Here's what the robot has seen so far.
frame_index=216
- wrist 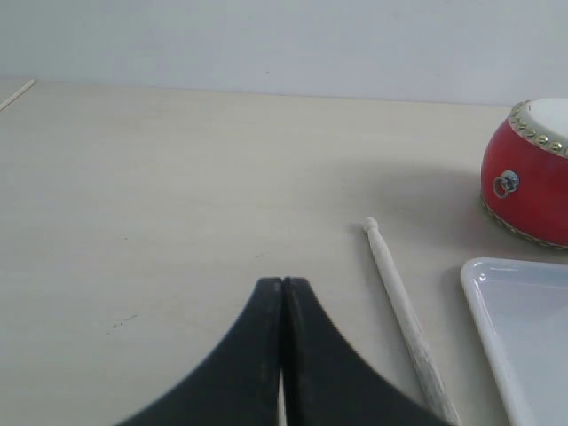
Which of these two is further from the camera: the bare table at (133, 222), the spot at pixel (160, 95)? The spot at pixel (160, 95) is further.
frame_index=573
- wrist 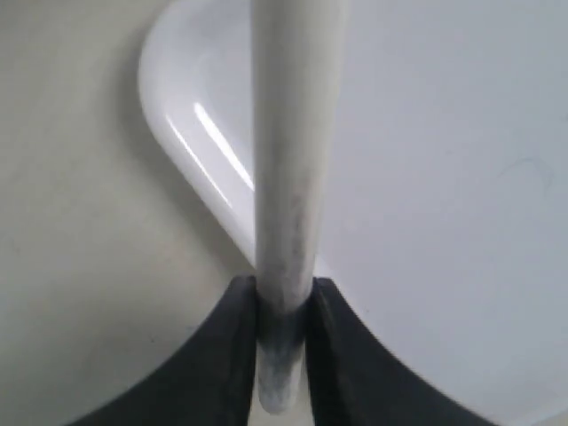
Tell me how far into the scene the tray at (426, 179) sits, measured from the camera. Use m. The depth is 0.149 metres.
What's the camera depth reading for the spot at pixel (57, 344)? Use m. I'd estimate 0.174 metres.
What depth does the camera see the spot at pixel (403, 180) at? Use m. The depth is 0.149 metres.
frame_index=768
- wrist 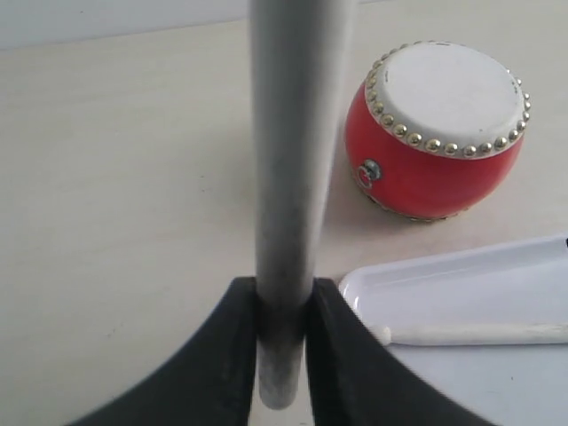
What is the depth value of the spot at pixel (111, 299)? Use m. Maybe 0.347 metres.
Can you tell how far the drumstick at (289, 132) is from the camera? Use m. It's 0.067 metres away.
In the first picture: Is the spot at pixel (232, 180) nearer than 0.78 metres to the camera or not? Yes.
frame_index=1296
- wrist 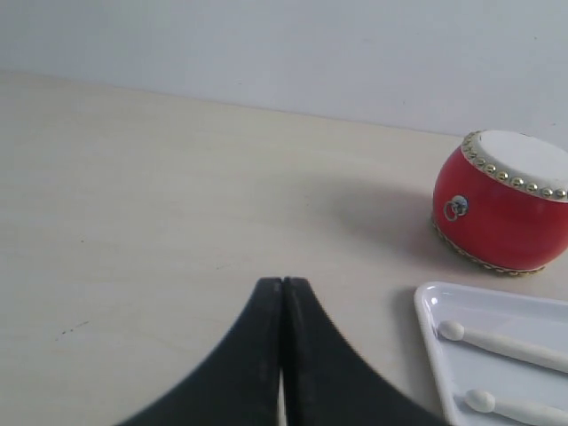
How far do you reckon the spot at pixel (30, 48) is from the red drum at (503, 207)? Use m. About 0.667 metres apart.
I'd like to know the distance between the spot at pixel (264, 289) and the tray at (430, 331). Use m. I get 0.287 metres.
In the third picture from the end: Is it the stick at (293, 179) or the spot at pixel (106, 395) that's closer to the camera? That's the stick at (293, 179).
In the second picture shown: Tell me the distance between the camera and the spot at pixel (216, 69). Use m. The depth is 0.138 metres.
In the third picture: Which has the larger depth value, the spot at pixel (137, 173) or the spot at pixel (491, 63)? That would be the spot at pixel (137, 173).
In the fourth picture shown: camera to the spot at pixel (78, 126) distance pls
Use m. The camera is 0.557 metres from the spot at pixel (78, 126).
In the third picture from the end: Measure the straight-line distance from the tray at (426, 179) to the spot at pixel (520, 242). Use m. Around 0.041 metres.
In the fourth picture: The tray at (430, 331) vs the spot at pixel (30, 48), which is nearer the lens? The closer one is the tray at (430, 331).
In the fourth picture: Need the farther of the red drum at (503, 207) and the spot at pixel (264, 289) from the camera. The red drum at (503, 207) is deeper.
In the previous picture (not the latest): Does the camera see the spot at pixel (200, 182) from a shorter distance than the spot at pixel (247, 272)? No.
